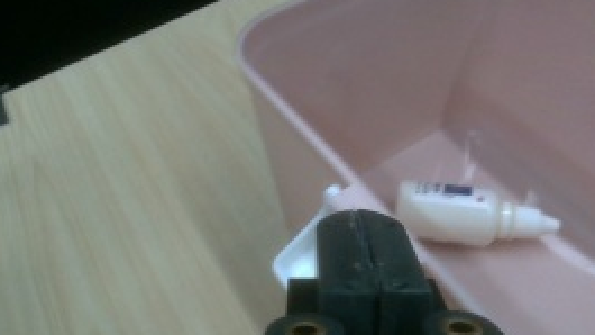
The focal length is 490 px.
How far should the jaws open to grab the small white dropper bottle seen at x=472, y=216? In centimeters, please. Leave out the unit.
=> 3.1
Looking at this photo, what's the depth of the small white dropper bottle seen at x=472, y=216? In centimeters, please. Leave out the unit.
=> 25.3
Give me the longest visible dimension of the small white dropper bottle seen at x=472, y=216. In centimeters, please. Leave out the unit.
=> 8.6
